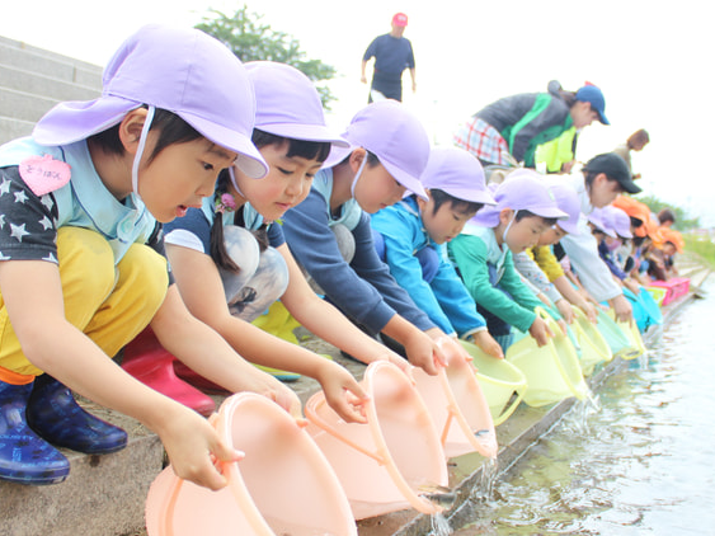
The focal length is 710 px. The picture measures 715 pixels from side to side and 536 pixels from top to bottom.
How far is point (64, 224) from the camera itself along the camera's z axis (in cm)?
151

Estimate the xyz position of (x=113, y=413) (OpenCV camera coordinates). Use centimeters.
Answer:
(-64, 38, 188)

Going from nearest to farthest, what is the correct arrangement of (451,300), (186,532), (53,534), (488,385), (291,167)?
(186,532)
(53,534)
(291,167)
(488,385)
(451,300)

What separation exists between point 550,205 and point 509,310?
82 centimetres

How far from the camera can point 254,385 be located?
1662 millimetres

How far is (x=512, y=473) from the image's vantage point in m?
2.76

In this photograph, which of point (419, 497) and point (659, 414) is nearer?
point (419, 497)

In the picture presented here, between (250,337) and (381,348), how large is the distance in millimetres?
431

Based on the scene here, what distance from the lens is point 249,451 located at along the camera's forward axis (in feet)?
4.78

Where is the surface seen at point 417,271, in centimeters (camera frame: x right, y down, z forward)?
(27, 1, 314)

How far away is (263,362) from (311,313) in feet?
1.19

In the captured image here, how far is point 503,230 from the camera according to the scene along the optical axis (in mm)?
4016

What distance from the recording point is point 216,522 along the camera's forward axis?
1318 mm

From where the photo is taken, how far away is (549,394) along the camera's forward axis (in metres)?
3.39

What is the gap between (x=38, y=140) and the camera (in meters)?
1.44

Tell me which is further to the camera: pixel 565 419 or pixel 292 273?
pixel 565 419

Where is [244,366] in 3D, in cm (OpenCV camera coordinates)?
(-27, 23, 170)

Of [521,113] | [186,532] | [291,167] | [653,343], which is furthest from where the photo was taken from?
[653,343]

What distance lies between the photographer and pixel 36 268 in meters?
1.35

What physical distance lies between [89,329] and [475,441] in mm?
1077

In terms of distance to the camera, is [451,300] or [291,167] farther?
[451,300]

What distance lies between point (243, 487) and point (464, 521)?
1.29 m

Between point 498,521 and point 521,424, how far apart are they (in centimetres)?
95
